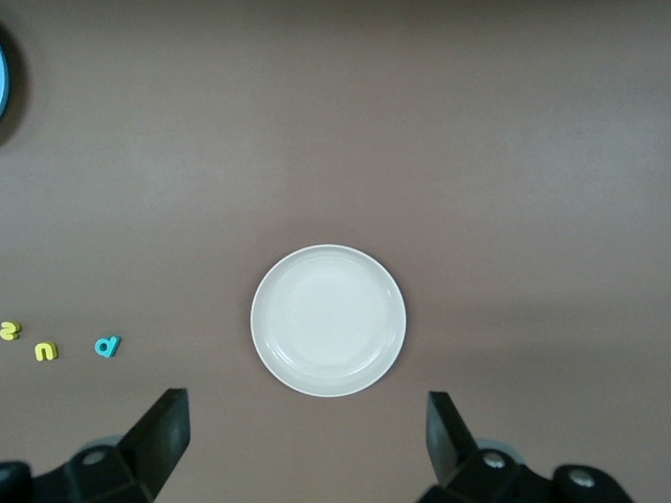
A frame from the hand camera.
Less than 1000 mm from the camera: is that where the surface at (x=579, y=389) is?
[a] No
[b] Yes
[b] Yes
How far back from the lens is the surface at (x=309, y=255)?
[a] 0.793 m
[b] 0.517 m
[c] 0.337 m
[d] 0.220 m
[b] 0.517 m
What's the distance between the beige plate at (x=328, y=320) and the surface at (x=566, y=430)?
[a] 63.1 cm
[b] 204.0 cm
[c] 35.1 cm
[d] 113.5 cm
[c] 35.1 cm
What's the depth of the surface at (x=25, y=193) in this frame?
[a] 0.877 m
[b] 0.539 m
[b] 0.539 m
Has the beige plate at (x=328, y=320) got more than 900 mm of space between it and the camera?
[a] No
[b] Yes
[a] No
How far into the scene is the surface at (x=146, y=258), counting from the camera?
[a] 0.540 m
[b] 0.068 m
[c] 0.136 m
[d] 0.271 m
[a] 0.540 m
